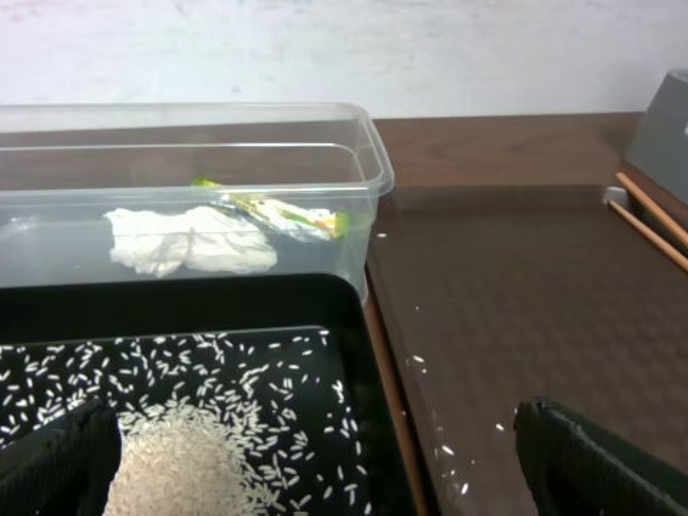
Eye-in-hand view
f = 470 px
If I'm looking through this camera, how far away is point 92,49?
49.6 cm, roughly.
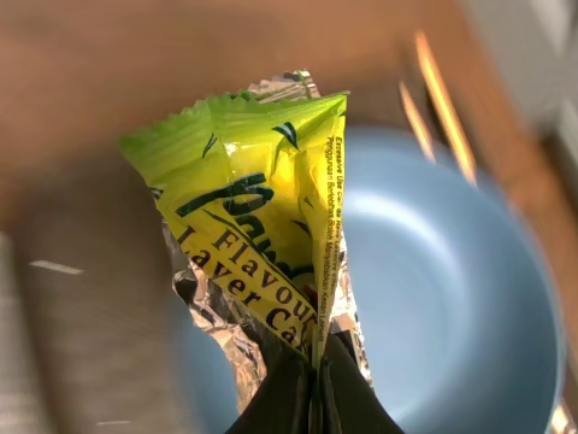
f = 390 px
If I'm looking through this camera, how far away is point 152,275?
23.7 cm, roughly.
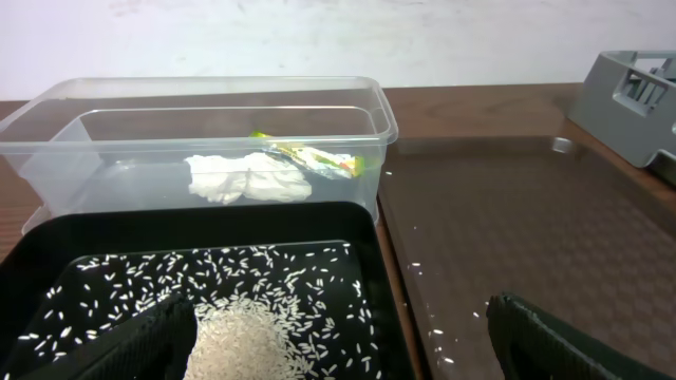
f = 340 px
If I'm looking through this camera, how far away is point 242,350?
23.4 cm, roughly.
